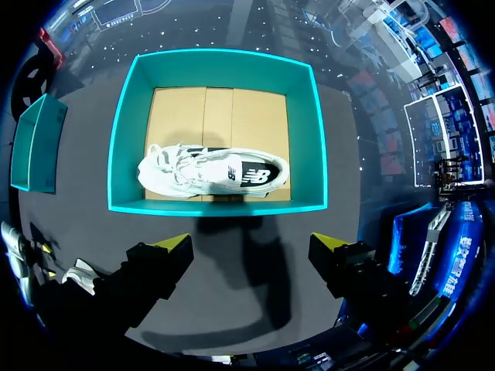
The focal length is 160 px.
[request] In top-left-origin pixel coordinates, is the y of the white shoe minus the y of the teal shoebox positive or negative?
[1] positive [2] negative
[reply] [1] positive
[request] If you pan a magnifier downward starting at the photo's top edge, which of the white shoe or the teal shoebox does it pass over first?
[1] the white shoe [2] the teal shoebox
[reply] [2] the teal shoebox
